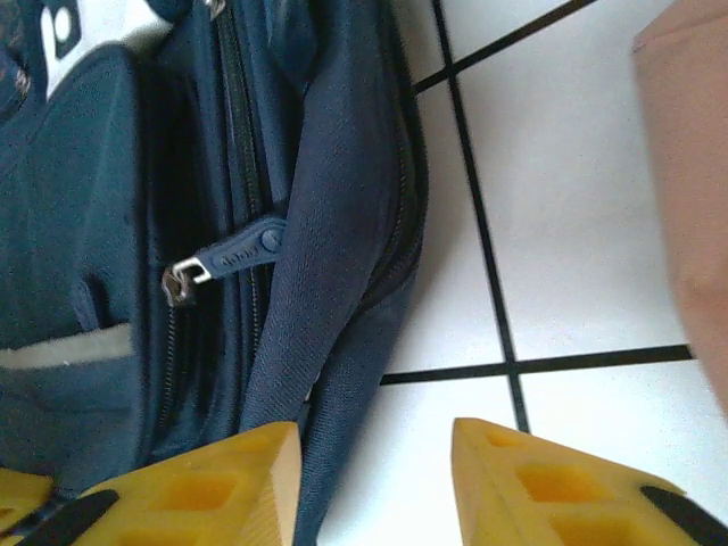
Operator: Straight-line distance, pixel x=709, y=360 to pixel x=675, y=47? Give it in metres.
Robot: Looks like 0.079 meters.
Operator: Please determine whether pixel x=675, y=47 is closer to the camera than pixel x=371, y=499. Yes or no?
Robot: Yes.
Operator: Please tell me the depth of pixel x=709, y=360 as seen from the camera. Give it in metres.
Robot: It's roughly 0.108 meters from the lens.
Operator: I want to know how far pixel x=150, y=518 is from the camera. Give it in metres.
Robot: Depth: 0.058 meters.
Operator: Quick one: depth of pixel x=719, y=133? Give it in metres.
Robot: 0.108 meters.
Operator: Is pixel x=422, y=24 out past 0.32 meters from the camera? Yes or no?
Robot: No.
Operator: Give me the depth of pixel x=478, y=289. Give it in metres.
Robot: Approximately 0.146 meters.
